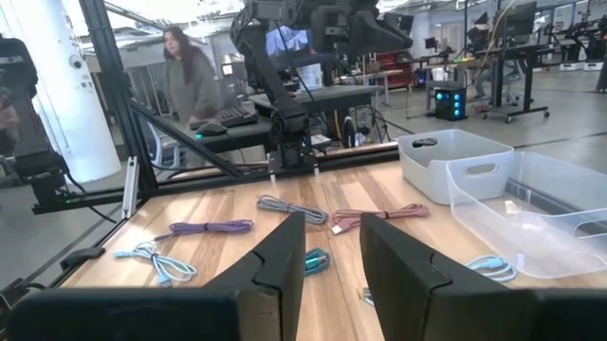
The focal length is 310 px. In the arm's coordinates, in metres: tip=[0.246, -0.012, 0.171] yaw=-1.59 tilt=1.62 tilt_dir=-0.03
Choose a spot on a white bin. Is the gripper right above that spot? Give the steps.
White bin: at (541, 224)
Going straight down, the gripper lands: below the picture
Offset right in the picture ≈ 0.218 m
Offset up in the picture ≈ 0.193 m
Picture right, in the arm's axes = (cos(yaw), sin(yaw)) = (cos(-1.59), sin(-1.59)) = (-0.019, -1.000)
Picture up, in the arm's axes = (-sin(yaw), cos(yaw)) = (1.000, -0.019)
Move = offset right × picture right + offset up × picture up = 0.218 × (-0.019, -1.000) + 0.193 × (1.000, -0.019) = (0.189, -0.222) m
Target = tip + move = (0.246, -0.012) + (0.189, -0.222) = (0.435, -0.234) m
Distance to move = √(0.189² + (-0.222)²) = 0.292 m
Lined up (within 0.02 m)? 0.292 ≥ 0.02, so no
